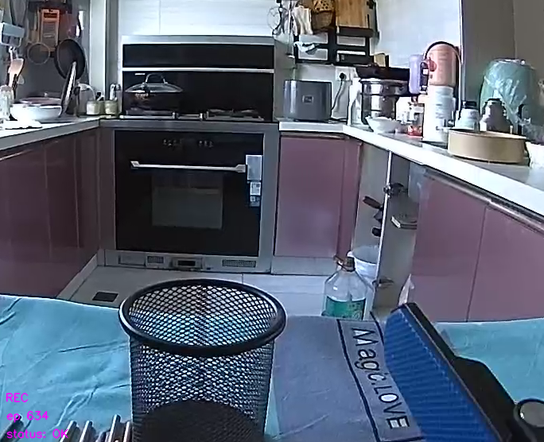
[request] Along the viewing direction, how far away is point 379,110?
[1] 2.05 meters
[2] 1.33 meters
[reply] 1
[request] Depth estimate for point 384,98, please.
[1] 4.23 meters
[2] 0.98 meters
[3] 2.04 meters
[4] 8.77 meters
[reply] 3
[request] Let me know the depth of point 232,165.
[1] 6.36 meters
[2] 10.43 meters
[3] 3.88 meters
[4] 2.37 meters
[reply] 4
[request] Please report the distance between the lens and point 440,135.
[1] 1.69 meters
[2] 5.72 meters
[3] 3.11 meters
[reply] 1
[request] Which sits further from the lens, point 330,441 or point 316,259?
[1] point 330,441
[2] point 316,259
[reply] 2
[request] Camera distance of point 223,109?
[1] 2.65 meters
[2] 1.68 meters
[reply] 1
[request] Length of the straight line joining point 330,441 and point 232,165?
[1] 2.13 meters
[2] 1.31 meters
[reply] 1
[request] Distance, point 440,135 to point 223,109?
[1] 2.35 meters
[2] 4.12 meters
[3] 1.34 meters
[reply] 3
